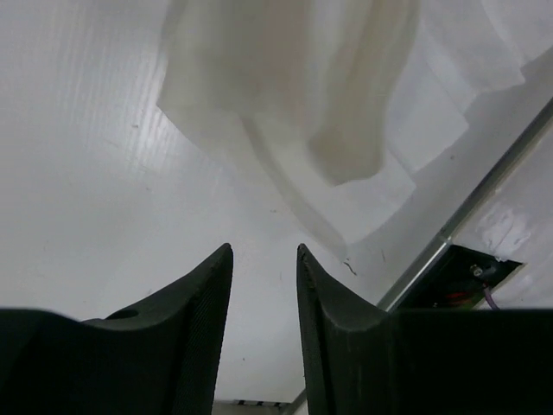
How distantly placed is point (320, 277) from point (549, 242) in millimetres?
397

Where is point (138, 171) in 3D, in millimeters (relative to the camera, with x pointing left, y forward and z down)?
(102, 250, -29)

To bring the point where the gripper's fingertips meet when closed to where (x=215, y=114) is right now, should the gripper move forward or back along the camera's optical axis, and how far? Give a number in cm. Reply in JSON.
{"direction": "forward", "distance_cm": 8.5}

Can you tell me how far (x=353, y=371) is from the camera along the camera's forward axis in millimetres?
51

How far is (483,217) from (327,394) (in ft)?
1.07

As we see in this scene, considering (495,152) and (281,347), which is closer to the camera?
(495,152)

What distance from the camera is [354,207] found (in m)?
0.30

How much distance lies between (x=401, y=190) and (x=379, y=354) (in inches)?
11.07

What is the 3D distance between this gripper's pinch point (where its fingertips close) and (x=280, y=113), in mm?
126

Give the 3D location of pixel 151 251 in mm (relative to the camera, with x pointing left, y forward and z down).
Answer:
(108, 293, 35)

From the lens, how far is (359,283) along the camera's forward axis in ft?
1.19

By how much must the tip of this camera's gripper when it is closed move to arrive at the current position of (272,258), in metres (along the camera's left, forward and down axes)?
(-0.002, 0.172, 0.029)

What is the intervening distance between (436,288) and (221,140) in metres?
0.29

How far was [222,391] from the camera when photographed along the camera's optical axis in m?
0.44

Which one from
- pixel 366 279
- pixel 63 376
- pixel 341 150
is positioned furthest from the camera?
pixel 366 279

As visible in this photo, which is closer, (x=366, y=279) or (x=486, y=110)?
(x=486, y=110)

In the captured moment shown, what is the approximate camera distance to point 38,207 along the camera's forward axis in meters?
0.25

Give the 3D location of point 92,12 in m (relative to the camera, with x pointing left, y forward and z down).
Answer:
(0.104, 0.190, -0.112)

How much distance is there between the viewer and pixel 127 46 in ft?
0.66

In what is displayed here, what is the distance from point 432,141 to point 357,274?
0.15 metres

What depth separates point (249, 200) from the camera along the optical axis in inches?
11.00

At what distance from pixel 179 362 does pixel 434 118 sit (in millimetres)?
264

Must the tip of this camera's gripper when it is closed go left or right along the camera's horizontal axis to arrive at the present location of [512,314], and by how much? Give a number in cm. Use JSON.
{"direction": "right", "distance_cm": 3.0}

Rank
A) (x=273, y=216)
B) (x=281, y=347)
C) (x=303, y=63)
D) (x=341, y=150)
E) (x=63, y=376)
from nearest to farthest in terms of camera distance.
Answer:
(x=63, y=376) < (x=303, y=63) < (x=341, y=150) < (x=273, y=216) < (x=281, y=347)

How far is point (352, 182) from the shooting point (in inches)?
11.28

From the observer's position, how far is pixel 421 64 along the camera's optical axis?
9.36 inches

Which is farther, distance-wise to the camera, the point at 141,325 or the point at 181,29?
the point at 181,29
